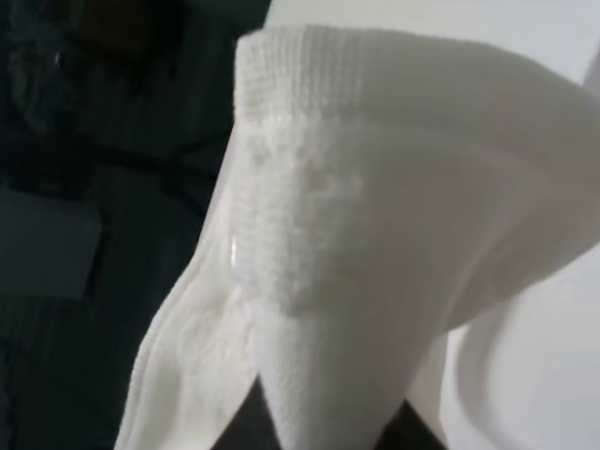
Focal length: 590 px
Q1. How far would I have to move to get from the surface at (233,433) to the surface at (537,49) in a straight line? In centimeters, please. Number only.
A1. 27.7

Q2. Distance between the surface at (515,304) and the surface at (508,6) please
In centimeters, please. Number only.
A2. 15.8

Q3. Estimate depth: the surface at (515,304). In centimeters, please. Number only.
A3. 28.9

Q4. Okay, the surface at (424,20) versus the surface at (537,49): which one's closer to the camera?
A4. surface at (537,49)

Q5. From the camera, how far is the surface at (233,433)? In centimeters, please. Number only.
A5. 8.8

